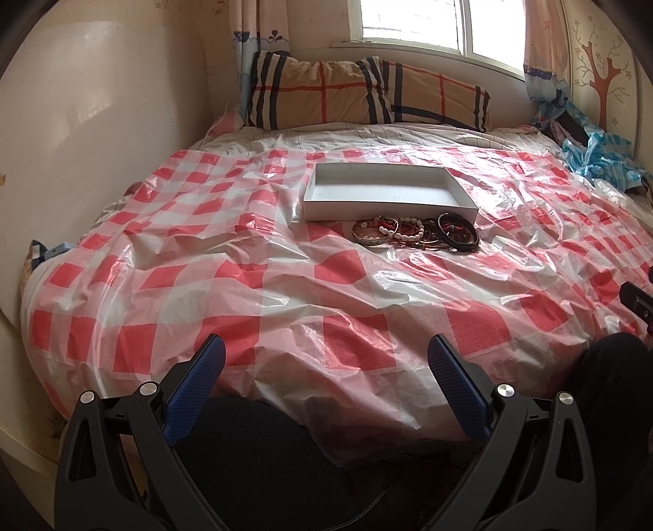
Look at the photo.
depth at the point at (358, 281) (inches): 10.1
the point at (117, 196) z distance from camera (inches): 21.9
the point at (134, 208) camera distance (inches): 18.0
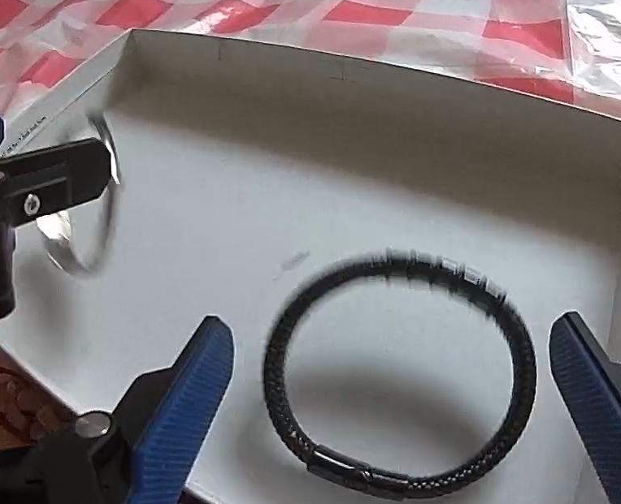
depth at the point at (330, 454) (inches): 5.4
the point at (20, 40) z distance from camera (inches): 14.3
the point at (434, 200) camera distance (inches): 8.0
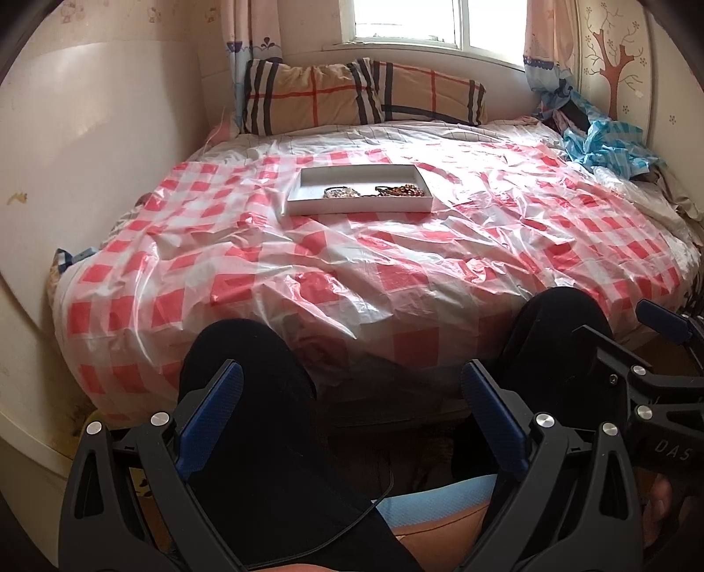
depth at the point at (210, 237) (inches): 17.6
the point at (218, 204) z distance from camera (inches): 23.1
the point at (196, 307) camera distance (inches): 12.4
